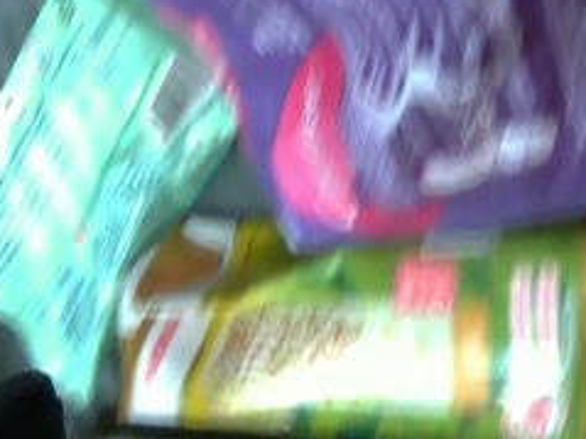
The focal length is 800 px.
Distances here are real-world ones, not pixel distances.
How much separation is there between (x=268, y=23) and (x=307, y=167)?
36 millimetres

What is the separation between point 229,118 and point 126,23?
0.043 metres

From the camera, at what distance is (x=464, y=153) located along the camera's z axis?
0.165 meters

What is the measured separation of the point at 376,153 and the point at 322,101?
0.016 metres

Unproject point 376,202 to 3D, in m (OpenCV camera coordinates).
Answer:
(0.019, -0.004, 0.179)

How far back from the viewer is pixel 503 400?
191 mm

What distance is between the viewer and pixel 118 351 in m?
0.263

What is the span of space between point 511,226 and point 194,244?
9.9 centimetres

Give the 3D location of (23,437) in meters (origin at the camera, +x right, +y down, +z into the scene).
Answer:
(-0.029, 0.023, 0.095)

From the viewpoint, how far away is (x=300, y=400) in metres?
0.213

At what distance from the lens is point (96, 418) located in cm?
27.4

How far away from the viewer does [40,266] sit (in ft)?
0.890

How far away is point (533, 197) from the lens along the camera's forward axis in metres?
0.172

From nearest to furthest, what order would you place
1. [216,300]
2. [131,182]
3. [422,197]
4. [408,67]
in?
1. [408,67]
2. [422,197]
3. [216,300]
4. [131,182]

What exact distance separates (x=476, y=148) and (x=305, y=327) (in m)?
0.073

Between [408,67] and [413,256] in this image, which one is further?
[413,256]

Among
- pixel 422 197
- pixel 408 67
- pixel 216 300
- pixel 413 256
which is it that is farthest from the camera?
pixel 216 300

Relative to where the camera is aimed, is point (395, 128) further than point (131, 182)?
No

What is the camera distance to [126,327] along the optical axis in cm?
24.8

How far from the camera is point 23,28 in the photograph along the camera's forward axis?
27.6 cm

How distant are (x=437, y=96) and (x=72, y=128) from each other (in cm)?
14.1

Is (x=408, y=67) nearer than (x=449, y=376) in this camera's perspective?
Yes

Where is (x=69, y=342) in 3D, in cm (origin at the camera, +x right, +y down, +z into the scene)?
(-6.9, 3.8, 27.2)
